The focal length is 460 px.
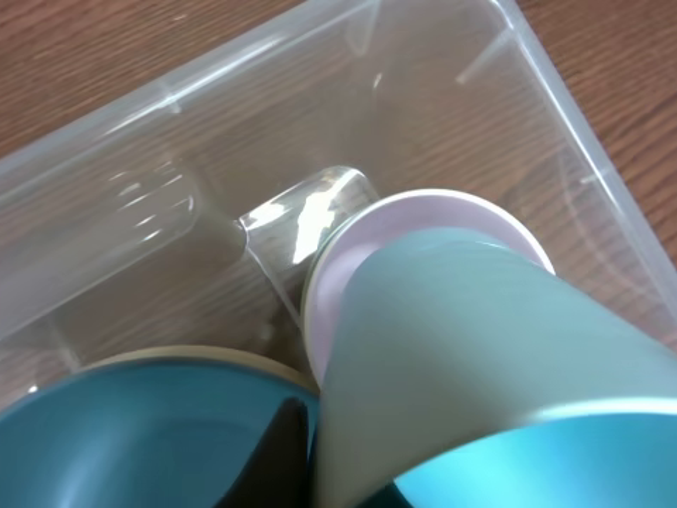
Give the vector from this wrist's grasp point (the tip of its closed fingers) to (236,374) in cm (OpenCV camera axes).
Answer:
(-2.7, 0.3, 4.5)

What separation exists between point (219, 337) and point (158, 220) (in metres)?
0.068

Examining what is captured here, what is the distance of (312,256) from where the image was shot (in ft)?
0.791

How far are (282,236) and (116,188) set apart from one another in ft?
0.292

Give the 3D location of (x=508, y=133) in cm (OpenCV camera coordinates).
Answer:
(9.6, -6.8, 26.2)

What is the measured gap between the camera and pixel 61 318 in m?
0.223

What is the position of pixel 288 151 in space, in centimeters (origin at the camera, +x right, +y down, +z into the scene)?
(-2.7, -5.5, 24.5)

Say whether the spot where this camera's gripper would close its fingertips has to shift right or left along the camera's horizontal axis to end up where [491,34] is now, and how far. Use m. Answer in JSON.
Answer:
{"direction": "right", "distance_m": 0.092}

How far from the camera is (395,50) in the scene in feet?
0.842

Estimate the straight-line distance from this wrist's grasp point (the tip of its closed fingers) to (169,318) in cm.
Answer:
15.7

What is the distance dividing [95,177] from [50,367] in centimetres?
9.8

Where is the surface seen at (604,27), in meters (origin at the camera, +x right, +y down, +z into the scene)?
(0.157, -0.134, 0.276)

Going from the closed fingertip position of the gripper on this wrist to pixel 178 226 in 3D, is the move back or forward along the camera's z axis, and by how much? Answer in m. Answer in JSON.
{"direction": "forward", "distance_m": 0.139}

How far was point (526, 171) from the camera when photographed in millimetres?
262

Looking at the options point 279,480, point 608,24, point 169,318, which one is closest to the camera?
point 279,480

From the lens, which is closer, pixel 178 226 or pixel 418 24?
pixel 178 226

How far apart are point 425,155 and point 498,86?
0.060 metres

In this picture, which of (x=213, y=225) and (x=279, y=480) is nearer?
(x=279, y=480)

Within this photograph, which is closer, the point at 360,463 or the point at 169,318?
the point at 360,463

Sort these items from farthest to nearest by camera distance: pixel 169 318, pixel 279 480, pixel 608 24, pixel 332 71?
1. pixel 608 24
2. pixel 332 71
3. pixel 169 318
4. pixel 279 480

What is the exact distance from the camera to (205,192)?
237 mm

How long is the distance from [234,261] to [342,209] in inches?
2.47

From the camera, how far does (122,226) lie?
0.754ft

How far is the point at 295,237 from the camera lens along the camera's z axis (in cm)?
24.1

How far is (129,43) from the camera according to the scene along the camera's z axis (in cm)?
23.7

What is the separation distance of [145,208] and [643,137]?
285mm

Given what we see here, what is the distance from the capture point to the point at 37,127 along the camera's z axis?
0.228 metres
